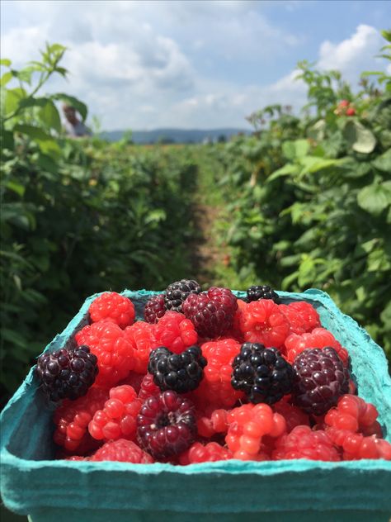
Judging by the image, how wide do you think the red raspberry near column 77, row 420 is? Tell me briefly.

Maybe 2 cm.

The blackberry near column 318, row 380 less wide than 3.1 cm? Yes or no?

Yes.

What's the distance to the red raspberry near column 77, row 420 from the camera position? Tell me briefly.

Depth: 20 cm.

